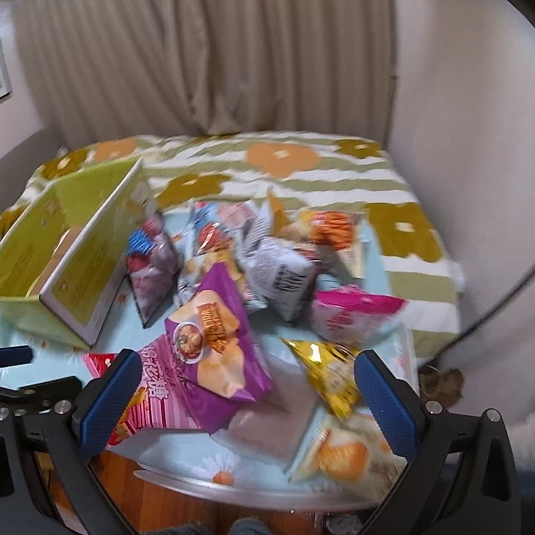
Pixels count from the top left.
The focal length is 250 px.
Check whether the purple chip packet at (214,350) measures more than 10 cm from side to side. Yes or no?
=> No.
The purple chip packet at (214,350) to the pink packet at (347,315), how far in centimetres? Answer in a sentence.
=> The distance separating the purple chip packet at (214,350) and the pink packet at (347,315) is roughly 12.2 cm.
